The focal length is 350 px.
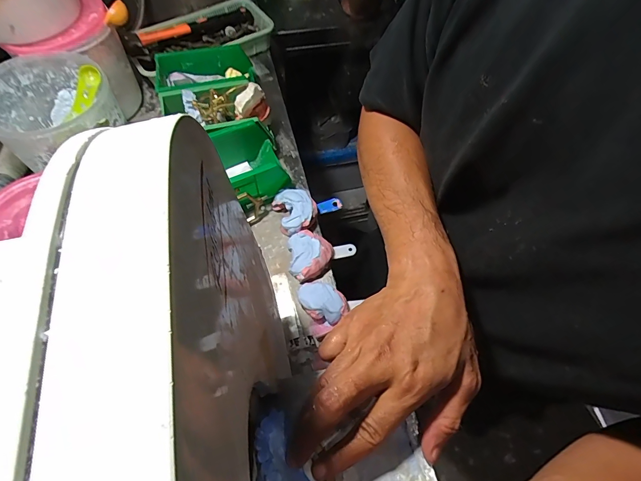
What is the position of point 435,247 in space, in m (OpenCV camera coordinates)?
(0.096, 0.006, 0.293)

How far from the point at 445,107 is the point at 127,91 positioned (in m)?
0.578

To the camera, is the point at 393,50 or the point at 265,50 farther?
the point at 265,50

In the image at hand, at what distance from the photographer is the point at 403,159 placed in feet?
1.162

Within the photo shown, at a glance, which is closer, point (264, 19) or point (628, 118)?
point (628, 118)

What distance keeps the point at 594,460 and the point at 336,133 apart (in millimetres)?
1168

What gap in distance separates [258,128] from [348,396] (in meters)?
0.444

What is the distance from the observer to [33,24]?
0.475 metres

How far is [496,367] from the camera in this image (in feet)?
1.060

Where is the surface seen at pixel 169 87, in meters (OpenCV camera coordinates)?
(-0.240, -0.243, 0.559)

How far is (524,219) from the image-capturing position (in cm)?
24.5

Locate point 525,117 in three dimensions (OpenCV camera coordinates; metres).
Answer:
(0.123, -0.074, 0.211)

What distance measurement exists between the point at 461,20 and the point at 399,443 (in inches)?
11.86

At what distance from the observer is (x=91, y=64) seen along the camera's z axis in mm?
487

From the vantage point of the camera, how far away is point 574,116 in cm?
18.9

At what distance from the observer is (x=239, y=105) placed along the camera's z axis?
21.15 inches

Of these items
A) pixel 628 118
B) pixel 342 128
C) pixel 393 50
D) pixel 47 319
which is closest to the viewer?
pixel 47 319

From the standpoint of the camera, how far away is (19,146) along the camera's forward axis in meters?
0.438

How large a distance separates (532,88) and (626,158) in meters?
0.063

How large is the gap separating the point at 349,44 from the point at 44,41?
0.619 metres

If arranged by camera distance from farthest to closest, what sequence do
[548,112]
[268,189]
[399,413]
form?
[268,189], [399,413], [548,112]

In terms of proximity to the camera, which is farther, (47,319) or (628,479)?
(628,479)

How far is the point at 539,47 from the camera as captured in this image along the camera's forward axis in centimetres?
19.3
